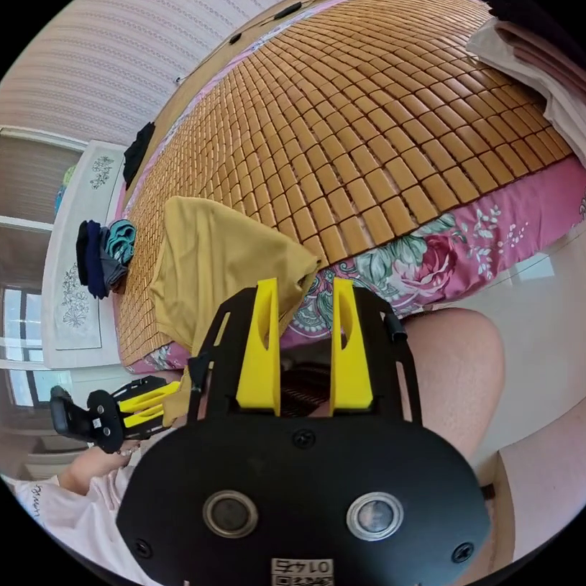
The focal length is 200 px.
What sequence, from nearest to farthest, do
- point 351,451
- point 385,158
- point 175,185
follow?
point 351,451 < point 385,158 < point 175,185

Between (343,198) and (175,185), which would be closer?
(343,198)

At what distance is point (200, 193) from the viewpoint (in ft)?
1.442

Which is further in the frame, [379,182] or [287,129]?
[287,129]

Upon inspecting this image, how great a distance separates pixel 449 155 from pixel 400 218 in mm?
103

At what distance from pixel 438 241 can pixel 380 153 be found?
5.24 inches

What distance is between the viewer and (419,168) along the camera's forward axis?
0.575 feet

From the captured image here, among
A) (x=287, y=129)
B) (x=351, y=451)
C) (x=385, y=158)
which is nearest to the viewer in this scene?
(x=351, y=451)

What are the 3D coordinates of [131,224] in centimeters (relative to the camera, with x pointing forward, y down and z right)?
(79.3, -32.6, -82.1)

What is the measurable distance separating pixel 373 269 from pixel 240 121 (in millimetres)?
479

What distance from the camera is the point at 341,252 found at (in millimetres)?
232

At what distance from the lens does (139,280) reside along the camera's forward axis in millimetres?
694

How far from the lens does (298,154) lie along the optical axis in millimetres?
270

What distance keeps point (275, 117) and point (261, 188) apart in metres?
0.171

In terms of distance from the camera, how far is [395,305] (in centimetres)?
22.4

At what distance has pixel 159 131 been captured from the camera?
975mm

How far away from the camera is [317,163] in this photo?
0.251 m

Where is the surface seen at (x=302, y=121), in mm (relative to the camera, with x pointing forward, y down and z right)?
(268, -291, 12)

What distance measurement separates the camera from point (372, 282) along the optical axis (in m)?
0.221

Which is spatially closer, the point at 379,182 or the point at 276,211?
the point at 379,182

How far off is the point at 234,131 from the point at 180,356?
598mm

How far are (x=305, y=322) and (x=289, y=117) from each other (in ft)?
1.189

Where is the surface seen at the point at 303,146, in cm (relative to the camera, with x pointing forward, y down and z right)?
(26.7, -23.1, 1.3)
